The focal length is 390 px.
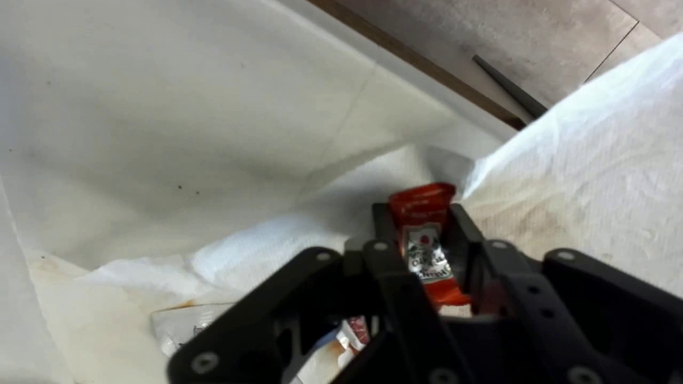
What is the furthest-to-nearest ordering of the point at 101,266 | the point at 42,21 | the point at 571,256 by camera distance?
the point at 101,266 → the point at 42,21 → the point at 571,256

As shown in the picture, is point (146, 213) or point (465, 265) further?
point (146, 213)

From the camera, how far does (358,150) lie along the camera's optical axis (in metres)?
0.158

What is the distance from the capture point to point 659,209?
0.161m

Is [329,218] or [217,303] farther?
[217,303]

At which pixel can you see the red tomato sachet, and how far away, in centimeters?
(427, 261), 16.3 centimeters

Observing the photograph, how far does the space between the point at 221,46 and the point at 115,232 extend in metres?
0.108

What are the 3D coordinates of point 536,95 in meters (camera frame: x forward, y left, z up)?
(0.959, -0.472, 0.239)

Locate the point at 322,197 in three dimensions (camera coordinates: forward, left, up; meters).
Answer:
(0.169, 0.009, -0.002)

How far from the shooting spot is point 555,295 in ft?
0.313

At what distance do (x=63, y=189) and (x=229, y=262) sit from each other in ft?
0.265

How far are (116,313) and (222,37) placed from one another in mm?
164

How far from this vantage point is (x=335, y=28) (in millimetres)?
140

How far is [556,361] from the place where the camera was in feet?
0.236

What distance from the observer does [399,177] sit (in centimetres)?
16.2

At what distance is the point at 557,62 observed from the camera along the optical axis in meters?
0.917

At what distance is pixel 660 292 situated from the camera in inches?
4.06

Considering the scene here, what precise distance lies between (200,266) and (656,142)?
20.1cm
